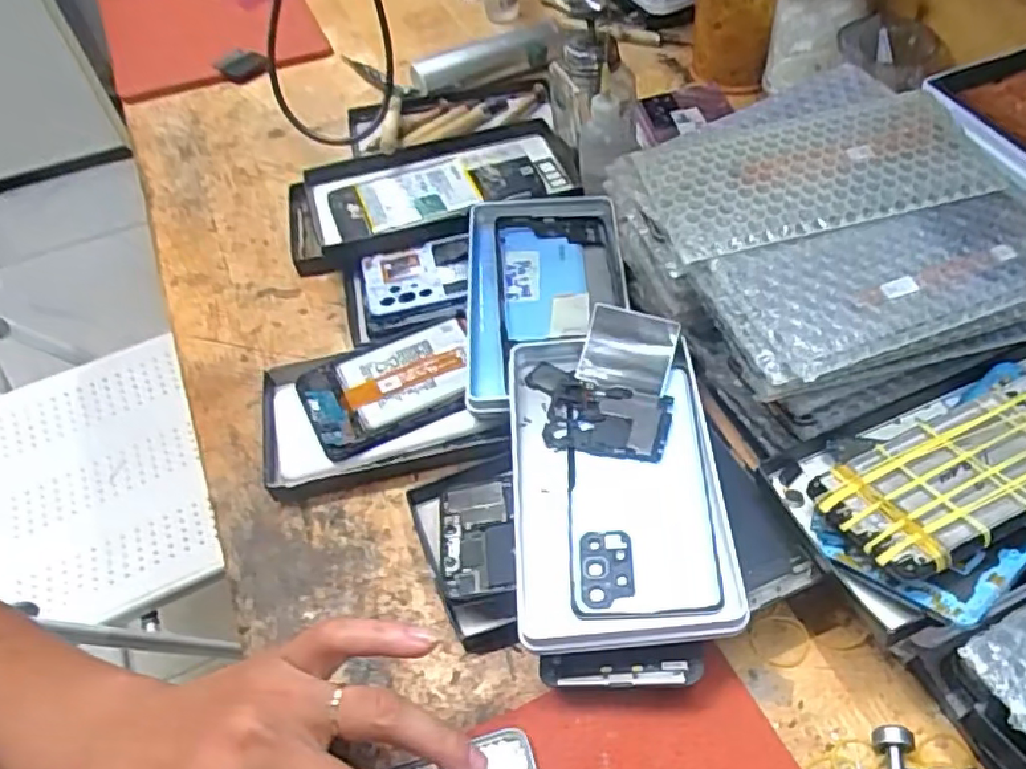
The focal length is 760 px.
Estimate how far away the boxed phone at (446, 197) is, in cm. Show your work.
Edge pixels: (289, 236), (570, 151)
Actual span across the view ≈ 22.0 cm
Span in pixels = √((570 - 289)² + (236 - 151)²) = 294 px
Distance = focal length · actual span / span in pixels = 760 · 22.0 / 294 = 56.9 cm
